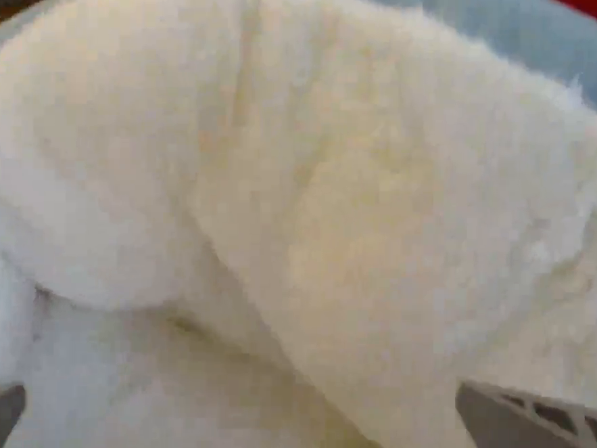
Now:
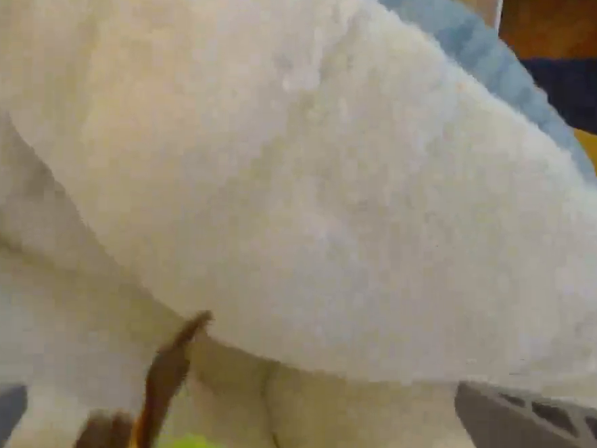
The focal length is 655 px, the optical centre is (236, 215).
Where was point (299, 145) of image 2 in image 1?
[552, 316]
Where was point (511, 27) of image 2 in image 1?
out of view
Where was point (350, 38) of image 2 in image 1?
out of view
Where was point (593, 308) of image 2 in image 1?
out of view
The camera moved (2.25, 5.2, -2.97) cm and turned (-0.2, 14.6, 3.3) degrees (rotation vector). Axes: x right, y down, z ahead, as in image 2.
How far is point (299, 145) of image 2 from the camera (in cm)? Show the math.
Match in image 1: (552, 316)
Lens distortion: too large to triangulate
Depth ≈ 24.5 cm
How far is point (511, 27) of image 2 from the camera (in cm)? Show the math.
Match in image 1: out of view, so can't triangulate
Depth ≈ 281.2 cm
